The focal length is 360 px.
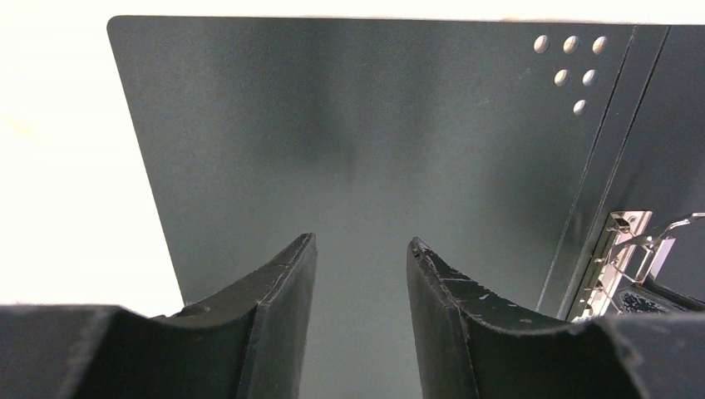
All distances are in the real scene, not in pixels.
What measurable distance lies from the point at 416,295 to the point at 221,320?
0.07 m

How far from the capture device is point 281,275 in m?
0.10

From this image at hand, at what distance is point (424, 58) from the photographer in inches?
6.61

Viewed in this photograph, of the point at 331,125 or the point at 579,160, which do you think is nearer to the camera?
the point at 331,125

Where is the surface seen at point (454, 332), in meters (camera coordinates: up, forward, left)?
(-0.026, 0.069, -0.018)

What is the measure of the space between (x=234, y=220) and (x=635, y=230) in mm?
251

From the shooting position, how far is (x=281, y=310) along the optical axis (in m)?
0.09

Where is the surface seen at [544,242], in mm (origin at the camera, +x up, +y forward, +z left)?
(-28, 230, -120)

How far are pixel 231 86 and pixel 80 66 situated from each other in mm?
63

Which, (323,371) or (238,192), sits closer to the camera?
(238,192)

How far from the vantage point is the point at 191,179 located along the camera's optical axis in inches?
7.19

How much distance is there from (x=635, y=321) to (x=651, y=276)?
0.870ft

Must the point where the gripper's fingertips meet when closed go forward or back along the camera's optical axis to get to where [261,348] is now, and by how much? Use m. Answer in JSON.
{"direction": "back", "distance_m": 0.080}

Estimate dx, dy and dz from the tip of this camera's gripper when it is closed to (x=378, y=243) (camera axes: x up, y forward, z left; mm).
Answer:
(-7, 66, -12)

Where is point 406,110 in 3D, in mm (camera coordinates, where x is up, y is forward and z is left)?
(44, 179, -24)

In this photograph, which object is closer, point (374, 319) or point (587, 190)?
point (587, 190)

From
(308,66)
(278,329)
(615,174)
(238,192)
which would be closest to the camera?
(278,329)

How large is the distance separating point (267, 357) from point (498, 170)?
0.549 ft

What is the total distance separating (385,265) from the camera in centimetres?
22.4

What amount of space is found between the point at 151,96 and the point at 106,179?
0.168 feet

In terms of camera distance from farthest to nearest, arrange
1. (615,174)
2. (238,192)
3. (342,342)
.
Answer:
(342,342) → (615,174) → (238,192)

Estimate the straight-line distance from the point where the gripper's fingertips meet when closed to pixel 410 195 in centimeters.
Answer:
6.4

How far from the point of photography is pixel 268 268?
10.6cm

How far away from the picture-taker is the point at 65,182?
0.18 metres

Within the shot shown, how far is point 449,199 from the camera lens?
0.676 ft

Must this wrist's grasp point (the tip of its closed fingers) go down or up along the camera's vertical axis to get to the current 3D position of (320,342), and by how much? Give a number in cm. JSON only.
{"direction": "down", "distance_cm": 8.0}

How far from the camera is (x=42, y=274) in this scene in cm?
19.9
